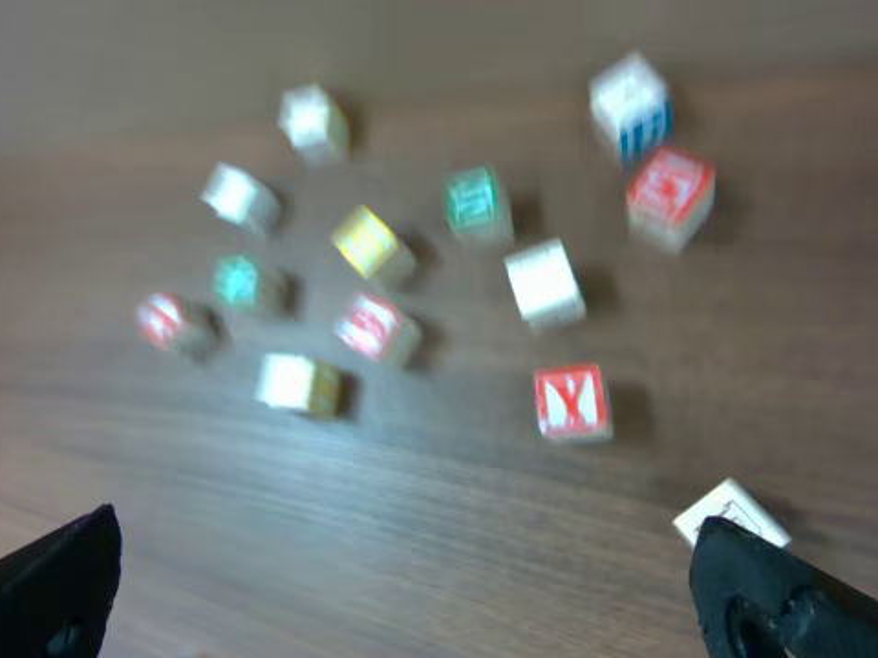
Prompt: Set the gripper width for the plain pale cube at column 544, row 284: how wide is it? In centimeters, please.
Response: 3.0 cm

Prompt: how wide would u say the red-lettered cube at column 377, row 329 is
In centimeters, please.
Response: 4.6 cm

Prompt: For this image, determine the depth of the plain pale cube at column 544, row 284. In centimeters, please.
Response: 29.9 cm

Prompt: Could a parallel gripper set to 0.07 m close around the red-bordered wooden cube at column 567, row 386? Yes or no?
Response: yes

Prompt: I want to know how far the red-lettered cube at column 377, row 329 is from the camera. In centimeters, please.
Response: 33.3 cm

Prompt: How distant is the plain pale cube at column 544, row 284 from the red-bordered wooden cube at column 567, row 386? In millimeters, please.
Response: 54 mm

